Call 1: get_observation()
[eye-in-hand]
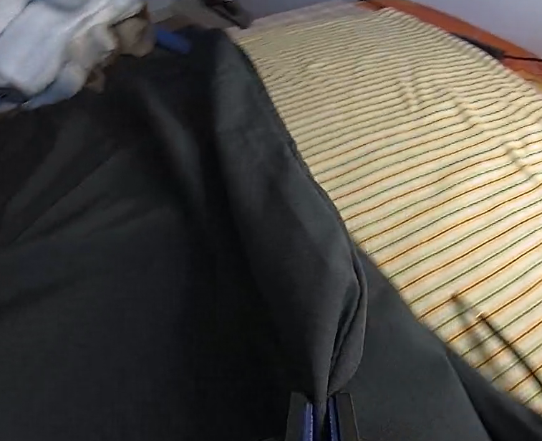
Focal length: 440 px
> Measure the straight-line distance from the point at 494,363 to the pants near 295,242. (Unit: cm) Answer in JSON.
{"result_cm": 10.9}
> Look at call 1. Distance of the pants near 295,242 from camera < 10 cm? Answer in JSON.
{"result": false}
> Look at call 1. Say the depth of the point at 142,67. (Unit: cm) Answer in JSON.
{"result_cm": 37.4}
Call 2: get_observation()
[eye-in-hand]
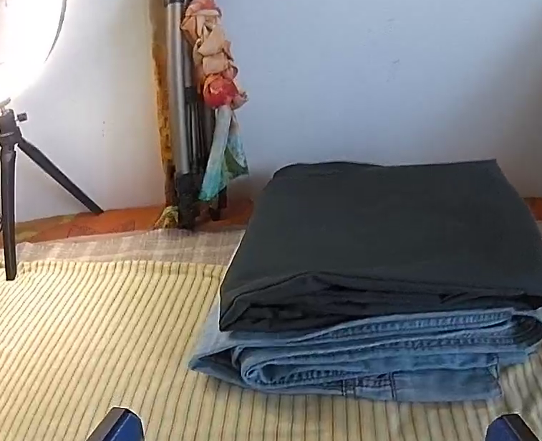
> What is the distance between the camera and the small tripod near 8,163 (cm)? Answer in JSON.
{"result_cm": 47.4}
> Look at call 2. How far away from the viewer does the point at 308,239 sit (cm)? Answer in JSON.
{"result_cm": 34.1}
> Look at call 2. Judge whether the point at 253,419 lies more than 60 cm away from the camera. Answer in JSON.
{"result": false}
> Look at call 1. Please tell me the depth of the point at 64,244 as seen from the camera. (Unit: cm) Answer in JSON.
{"result_cm": 24.2}
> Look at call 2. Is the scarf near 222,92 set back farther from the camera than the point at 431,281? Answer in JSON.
{"result": true}
